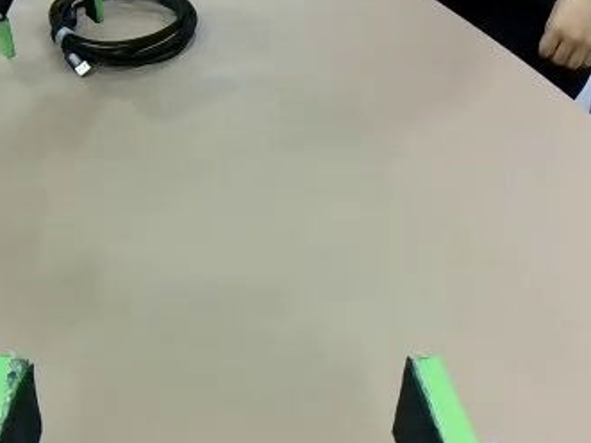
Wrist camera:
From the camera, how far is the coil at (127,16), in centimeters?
In this image, the depth of the coil at (127,16) is roughly 61.8 cm.
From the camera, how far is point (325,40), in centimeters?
In this image, the depth of point (325,40) is roughly 61.9 cm.
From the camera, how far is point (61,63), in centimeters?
In this image, the depth of point (61,63) is roughly 55.6 cm.
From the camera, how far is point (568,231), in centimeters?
In this image, the depth of point (568,231) is roughly 48.3 cm.
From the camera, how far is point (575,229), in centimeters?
In this image, the depth of point (575,229) is roughly 48.6 cm.
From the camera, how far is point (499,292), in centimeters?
In this image, the depth of point (499,292) is roughly 43.3 cm.
